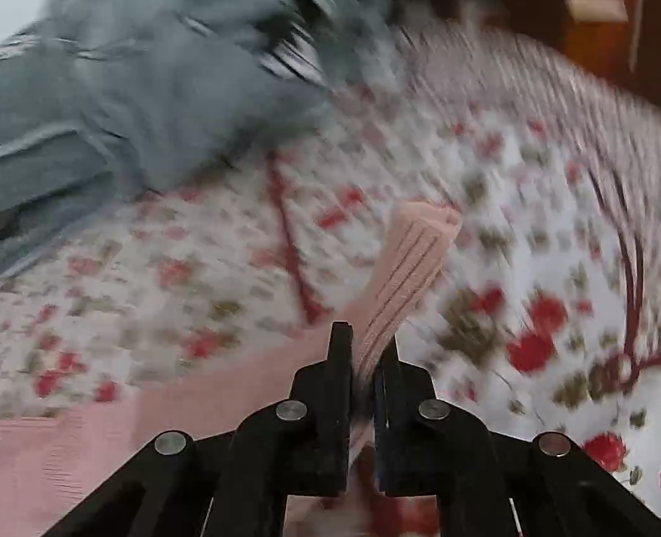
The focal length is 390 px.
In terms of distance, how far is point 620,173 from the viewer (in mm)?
196

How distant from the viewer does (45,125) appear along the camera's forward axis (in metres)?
0.254

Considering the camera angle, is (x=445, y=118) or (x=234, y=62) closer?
(x=234, y=62)

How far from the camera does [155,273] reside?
254mm

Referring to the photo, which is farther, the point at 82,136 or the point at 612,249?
the point at 82,136

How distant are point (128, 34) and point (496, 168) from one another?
0.946 feet

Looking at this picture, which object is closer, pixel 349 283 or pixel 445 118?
pixel 349 283

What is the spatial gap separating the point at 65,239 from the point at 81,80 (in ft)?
0.486

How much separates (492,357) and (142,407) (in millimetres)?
176

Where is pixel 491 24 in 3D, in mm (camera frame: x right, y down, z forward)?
(167, -257, 327)

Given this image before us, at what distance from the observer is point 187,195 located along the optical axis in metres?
0.312

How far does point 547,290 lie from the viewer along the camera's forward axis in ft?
0.553

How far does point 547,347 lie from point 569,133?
0.177 m

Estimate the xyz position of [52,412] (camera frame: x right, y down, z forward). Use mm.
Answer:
(-177, 94, 187)

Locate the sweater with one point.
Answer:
(8,449)

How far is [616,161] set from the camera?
202 millimetres

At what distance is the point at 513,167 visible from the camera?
234 mm

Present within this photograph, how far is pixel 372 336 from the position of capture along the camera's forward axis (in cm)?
10.4

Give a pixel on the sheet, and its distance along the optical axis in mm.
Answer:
(576, 310), 154 mm
